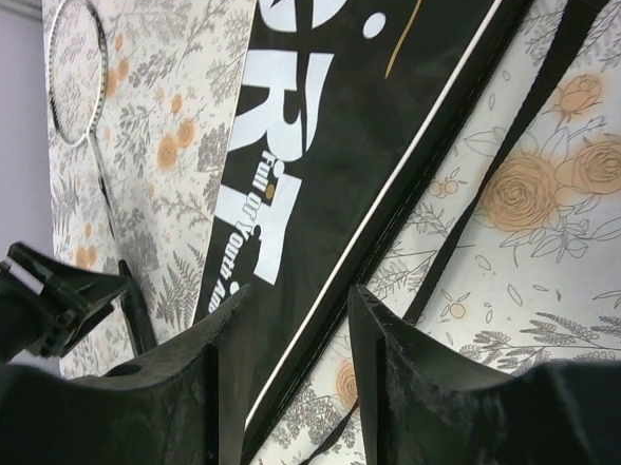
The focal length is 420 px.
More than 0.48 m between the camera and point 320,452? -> No.
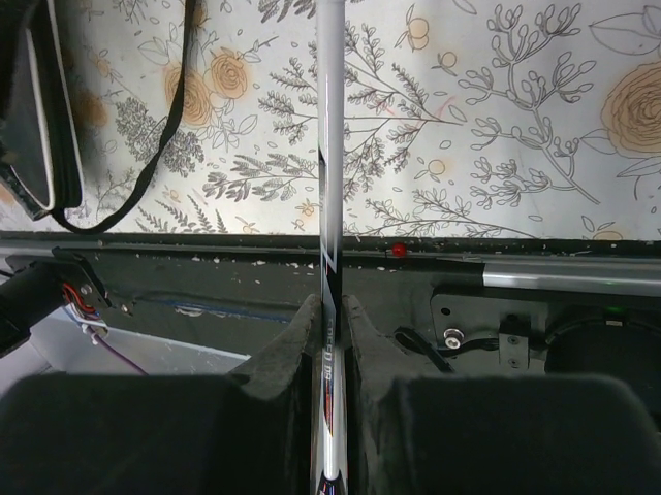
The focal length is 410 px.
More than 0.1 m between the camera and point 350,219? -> Yes.
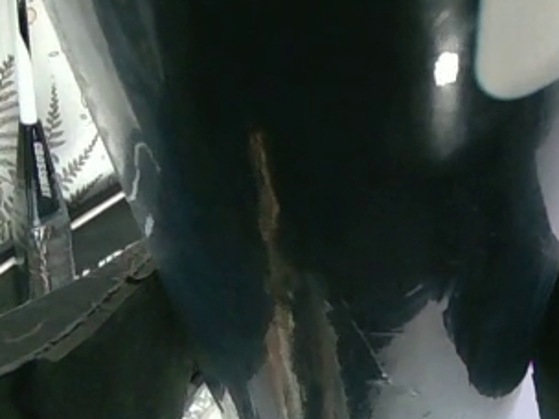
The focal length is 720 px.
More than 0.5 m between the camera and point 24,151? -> No.
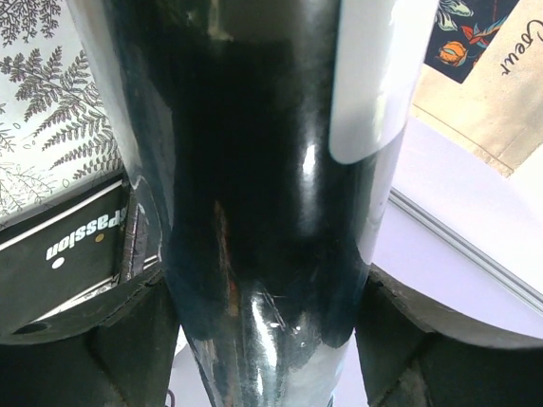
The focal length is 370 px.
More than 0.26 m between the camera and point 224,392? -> No.
